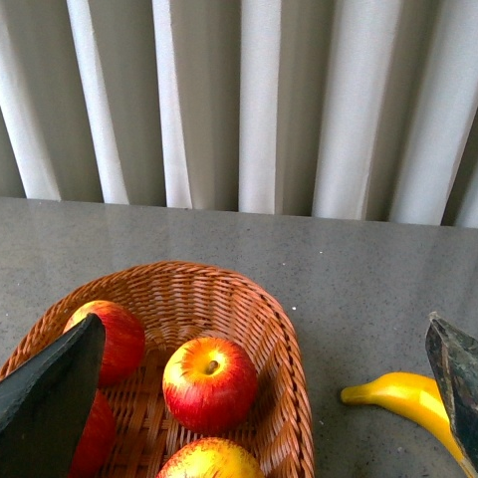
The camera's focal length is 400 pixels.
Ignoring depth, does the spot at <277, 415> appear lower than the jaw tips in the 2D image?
yes
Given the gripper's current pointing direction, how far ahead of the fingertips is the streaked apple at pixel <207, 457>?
0.060 m
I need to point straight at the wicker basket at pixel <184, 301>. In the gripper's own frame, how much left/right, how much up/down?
left by 0.053 m; down by 0.201 m
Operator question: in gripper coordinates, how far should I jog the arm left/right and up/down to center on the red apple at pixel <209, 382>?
left by 0.020 m; down by 0.159 m
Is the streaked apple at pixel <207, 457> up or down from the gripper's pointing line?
down
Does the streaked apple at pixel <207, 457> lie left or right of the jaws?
left
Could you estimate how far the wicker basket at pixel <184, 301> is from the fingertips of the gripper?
0.339 m
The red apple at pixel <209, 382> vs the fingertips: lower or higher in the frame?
lower
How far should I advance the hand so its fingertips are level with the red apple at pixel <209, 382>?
0.120 m
